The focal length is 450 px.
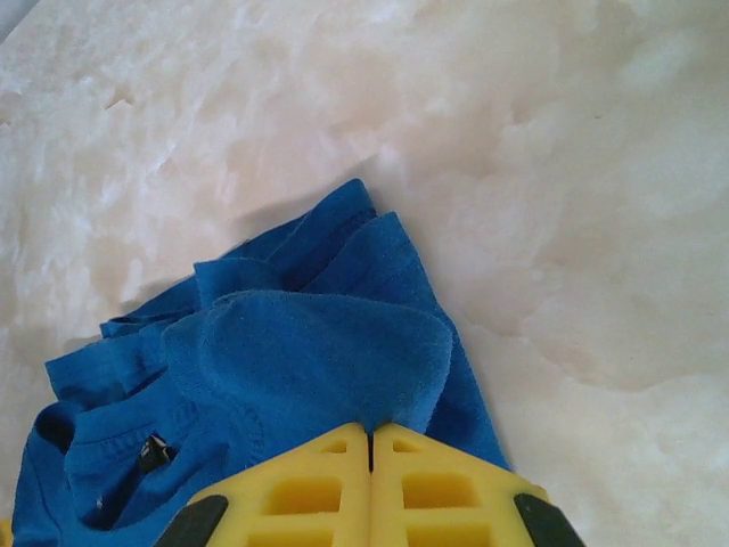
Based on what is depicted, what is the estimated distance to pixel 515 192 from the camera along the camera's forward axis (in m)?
0.133

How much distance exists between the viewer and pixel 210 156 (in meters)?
0.206

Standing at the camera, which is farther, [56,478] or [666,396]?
[56,478]

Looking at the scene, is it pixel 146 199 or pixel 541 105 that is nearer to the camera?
pixel 541 105

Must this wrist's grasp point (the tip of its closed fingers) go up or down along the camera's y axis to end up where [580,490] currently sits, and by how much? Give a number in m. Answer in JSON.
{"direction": "down", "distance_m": 0.022}

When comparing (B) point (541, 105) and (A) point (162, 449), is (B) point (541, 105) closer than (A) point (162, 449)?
Yes

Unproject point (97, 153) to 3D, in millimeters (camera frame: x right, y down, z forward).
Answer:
(-156, -73, 259)

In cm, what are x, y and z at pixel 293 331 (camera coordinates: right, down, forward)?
(-1.7, 1.3, 10.8)

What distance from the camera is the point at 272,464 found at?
0.238ft

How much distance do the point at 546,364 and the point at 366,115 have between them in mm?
104

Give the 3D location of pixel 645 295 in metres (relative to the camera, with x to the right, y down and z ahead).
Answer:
(0.072, 0.004, 0.114)

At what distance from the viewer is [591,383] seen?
12.0 cm

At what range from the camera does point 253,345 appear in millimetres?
114

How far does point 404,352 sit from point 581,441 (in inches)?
2.39

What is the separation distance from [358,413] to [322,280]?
2.74 inches

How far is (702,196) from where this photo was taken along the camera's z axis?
0.358 feet

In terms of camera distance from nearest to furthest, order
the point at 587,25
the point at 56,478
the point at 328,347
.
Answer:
the point at 328,347 < the point at 587,25 < the point at 56,478

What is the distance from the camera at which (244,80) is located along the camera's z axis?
0.645ft

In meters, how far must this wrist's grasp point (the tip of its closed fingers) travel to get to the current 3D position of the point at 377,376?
0.015

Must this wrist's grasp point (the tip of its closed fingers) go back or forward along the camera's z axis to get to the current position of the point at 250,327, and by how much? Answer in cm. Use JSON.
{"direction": "forward", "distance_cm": 2.1}

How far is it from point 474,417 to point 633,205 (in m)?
0.072

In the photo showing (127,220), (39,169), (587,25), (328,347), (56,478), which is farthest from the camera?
(39,169)

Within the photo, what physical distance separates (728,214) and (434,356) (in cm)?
7.9

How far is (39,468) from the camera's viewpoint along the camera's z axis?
8.40 inches

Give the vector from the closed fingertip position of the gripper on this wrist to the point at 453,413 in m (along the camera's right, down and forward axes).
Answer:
(0.025, 0.004, 0.037)

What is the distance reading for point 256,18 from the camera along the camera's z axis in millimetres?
194

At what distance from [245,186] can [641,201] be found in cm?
14.7
